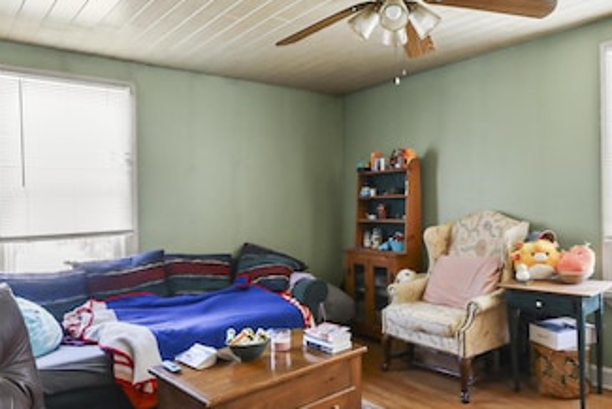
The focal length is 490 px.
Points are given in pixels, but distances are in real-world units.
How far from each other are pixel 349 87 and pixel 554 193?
7.73 ft

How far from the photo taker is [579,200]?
328 centimetres

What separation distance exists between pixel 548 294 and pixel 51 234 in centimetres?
353

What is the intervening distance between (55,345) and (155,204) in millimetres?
1552

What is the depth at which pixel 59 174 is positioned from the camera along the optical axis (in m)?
3.85

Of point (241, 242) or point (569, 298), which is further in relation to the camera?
point (241, 242)

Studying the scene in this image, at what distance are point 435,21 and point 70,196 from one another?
304 cm

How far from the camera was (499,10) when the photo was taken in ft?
6.95

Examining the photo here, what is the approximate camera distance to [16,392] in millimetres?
1250

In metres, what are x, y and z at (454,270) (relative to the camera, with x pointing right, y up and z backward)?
(1.13, -0.49, -3.57)

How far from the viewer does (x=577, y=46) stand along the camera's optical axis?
3.27 m

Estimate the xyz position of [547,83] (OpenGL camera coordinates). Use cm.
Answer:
(177, 88, -345)

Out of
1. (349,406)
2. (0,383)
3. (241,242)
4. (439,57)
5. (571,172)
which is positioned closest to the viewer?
(0,383)

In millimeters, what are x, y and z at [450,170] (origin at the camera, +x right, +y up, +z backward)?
(1278, 293, -4163)

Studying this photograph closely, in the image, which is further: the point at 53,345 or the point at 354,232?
the point at 354,232

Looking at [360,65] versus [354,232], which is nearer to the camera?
[360,65]

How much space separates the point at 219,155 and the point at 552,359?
3198mm

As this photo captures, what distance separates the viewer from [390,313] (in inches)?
139

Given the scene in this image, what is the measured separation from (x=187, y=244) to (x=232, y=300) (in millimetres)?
913

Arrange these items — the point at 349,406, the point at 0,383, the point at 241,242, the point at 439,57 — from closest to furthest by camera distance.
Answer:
the point at 0,383 → the point at 349,406 → the point at 439,57 → the point at 241,242

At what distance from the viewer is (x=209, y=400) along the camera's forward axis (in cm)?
206

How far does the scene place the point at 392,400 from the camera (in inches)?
122

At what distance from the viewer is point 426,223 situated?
4418 millimetres
